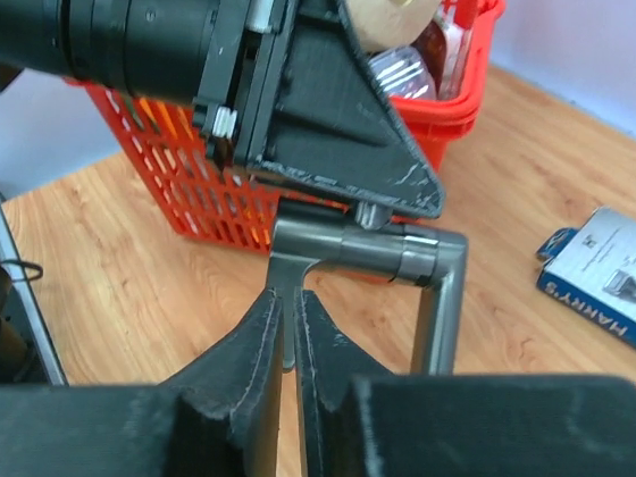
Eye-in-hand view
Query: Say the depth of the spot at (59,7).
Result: 6.7 in.
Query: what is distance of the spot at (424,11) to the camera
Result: 18.4 in.
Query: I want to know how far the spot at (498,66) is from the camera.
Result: 29.7 in.
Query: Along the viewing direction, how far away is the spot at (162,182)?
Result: 18.1 in.
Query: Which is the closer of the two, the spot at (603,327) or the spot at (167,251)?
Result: The spot at (603,327).
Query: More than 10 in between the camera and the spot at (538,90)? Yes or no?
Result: Yes.
